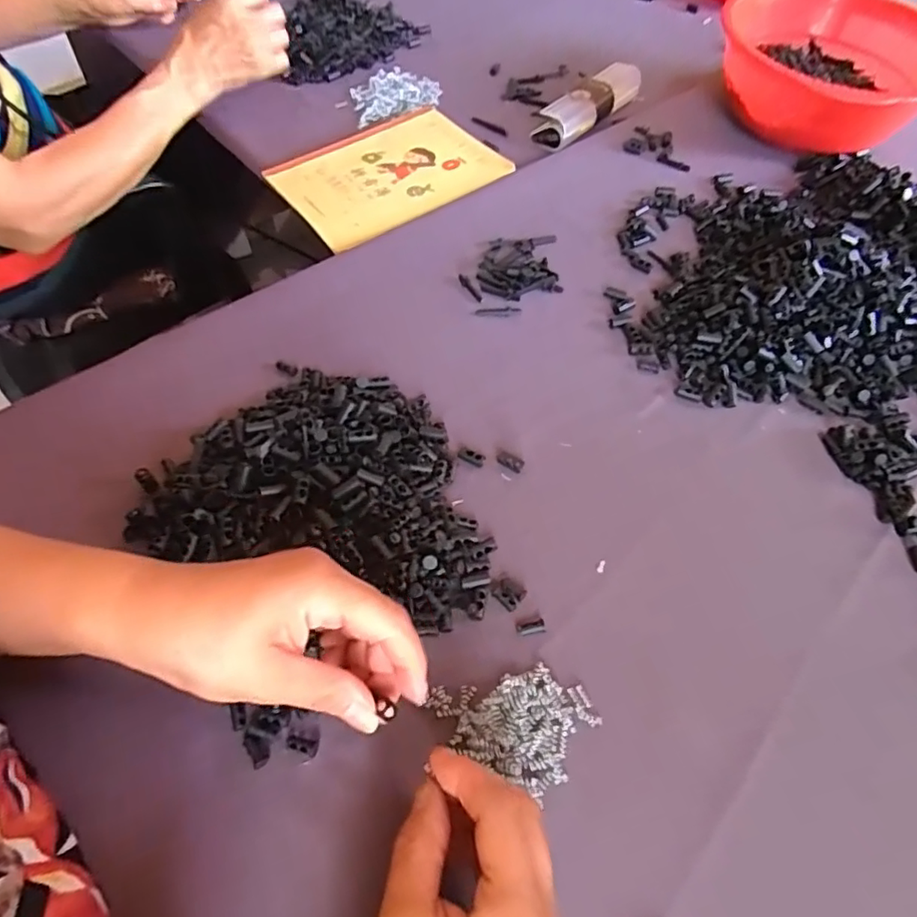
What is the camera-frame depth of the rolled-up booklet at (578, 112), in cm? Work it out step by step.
Edges: (532, 141), (637, 67)
True span parallel to the image plane: about 14.4 cm
Apparent span = sqrt((637 - 532)^2 + (141 - 67)^2) = 128 px
Focal length: about 580 px
Distance from the camera = focal length * true span / apparent span = 580 * 14.4 / 128 = 65.2 cm
